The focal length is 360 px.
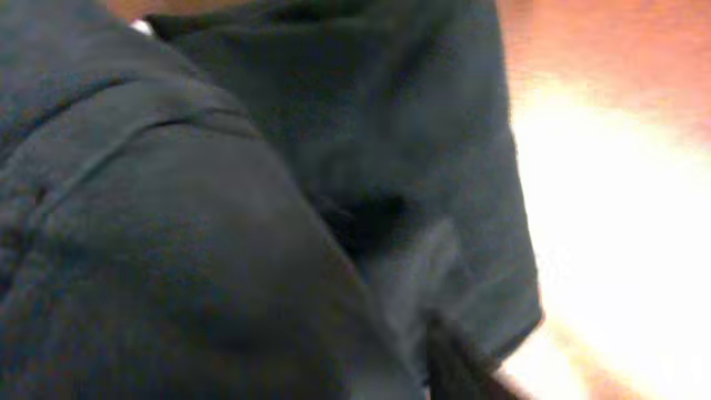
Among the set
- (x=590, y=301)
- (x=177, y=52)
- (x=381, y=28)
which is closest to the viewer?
(x=177, y=52)

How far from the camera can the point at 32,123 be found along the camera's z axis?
112mm

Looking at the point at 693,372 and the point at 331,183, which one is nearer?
the point at 331,183

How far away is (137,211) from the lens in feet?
0.33

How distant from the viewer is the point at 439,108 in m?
0.18

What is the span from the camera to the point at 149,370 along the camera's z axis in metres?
0.08

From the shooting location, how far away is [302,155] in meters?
0.17

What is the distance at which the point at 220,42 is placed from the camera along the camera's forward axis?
160 mm

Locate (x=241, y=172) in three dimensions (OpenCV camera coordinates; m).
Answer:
(-0.039, -0.009, 0.121)

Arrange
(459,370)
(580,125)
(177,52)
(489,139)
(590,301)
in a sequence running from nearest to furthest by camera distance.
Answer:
(459,370), (177,52), (489,139), (580,125), (590,301)

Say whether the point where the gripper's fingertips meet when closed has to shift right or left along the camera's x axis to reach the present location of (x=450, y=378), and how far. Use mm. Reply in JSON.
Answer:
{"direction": "right", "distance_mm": 18}

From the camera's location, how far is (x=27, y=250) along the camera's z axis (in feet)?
0.32

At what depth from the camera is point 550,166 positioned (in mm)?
224

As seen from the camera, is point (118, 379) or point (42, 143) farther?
point (42, 143)

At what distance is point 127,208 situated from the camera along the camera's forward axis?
10.1 cm

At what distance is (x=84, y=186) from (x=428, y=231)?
145 mm

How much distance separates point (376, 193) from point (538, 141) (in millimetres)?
112

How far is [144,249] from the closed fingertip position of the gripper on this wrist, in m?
0.06

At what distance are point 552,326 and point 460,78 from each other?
0.18 meters

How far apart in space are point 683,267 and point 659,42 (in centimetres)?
16.1

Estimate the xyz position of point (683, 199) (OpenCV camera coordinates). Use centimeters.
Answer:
(22.8, -0.1, 24.9)

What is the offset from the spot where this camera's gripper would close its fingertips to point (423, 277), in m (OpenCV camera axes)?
(0.035, 0.006, 0.090)

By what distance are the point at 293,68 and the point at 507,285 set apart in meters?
0.17

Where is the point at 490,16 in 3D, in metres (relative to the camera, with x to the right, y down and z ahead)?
(0.070, -0.096, 0.187)

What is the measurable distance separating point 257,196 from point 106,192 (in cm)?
4.2

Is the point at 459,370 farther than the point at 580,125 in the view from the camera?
No

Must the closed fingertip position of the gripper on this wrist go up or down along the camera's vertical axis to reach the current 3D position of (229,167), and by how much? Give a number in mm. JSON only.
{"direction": "up", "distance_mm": 45}
